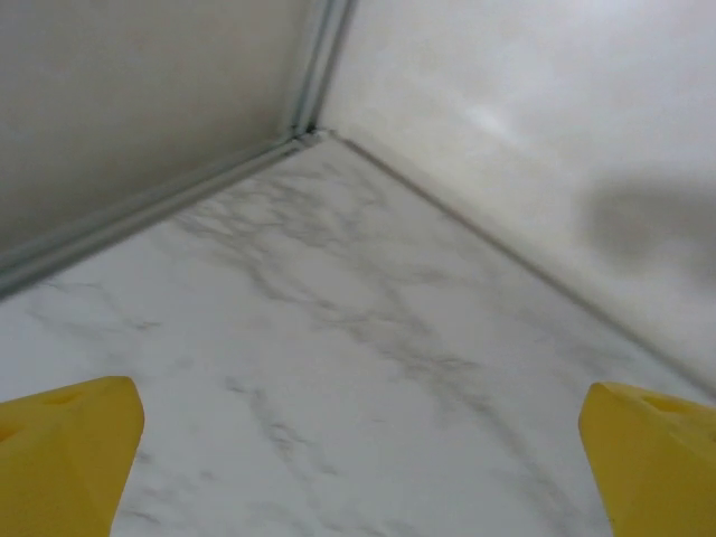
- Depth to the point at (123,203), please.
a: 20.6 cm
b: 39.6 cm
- b
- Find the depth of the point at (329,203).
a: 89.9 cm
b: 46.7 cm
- b
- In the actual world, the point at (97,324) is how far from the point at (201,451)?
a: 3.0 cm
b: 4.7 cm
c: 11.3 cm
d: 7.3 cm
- c
